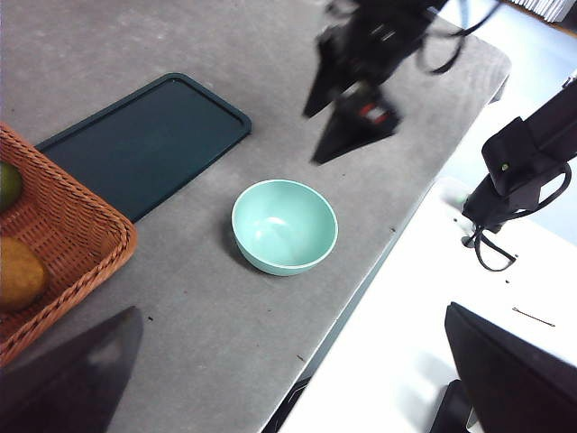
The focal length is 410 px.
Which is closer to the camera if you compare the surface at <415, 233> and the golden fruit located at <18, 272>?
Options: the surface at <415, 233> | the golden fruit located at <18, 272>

the golden fruit located at <18, 272>

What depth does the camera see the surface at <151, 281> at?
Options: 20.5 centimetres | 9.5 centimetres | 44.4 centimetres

44.4 centimetres

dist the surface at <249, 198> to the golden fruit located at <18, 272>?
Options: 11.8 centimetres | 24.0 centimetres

24.0 centimetres

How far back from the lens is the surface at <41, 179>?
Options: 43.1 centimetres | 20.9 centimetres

43.1 centimetres

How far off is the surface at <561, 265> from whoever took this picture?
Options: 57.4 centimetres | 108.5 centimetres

57.4 centimetres

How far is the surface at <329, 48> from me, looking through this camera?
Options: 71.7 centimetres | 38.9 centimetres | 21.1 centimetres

38.9 centimetres

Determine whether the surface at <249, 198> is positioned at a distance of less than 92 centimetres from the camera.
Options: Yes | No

Yes

